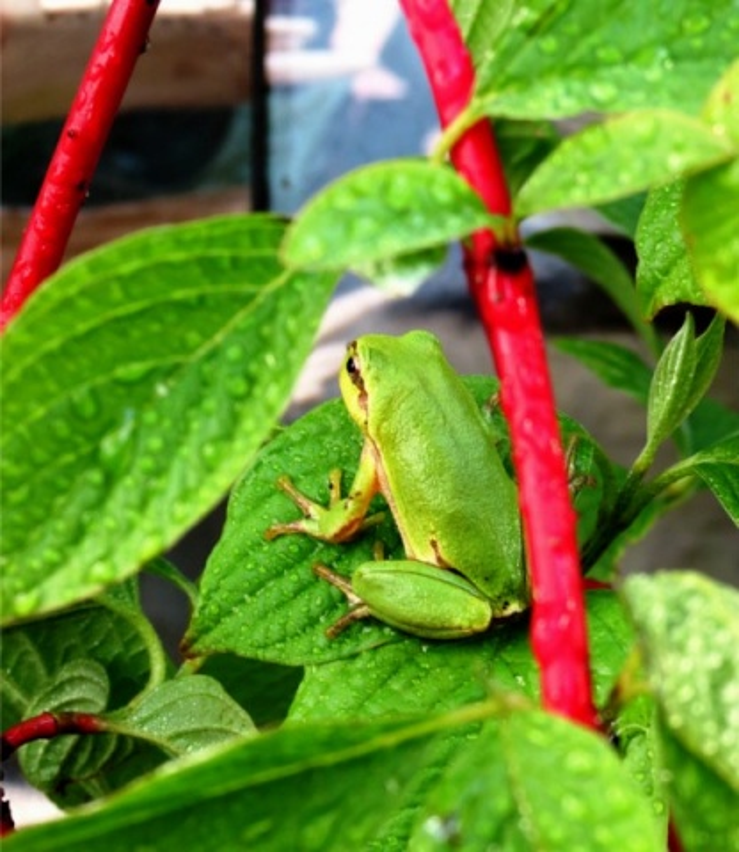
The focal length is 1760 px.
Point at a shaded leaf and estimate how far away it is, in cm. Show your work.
Location: (453, 670)
Endpoints: (294, 705), (631, 634)
Span in the image = sqrt((631 - 294)**2 + (705 - 634)**2) = 344 px
Physical span ~ 3.7 cm
Distance = focal length * physical span / span in the image = 1760 * 3.7 / 344 = 18.9 cm
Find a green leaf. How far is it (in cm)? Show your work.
Location: (281, 568)
Endpoints: (203, 654), (469, 377)
Span in the image = sqrt((469 - 203)**2 + (654 - 377)**2) = 384 px
Physical span ~ 4.3 cm
Distance = focal length * physical span / span in the image = 1760 * 4.3 / 384 = 19.7 cm
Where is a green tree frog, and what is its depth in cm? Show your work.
Location: (420, 496)
Endpoints: (388, 336), (452, 638)
Span in the image = sqrt((452 - 388)**2 + (638 - 336)**2) = 309 px
Physical span ~ 4.4 cm
Distance = focal length * physical span / span in the image = 1760 * 4.4 / 309 = 25.1 cm
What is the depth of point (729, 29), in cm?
14.2
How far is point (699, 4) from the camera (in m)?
0.14
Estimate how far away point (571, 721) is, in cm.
12.7
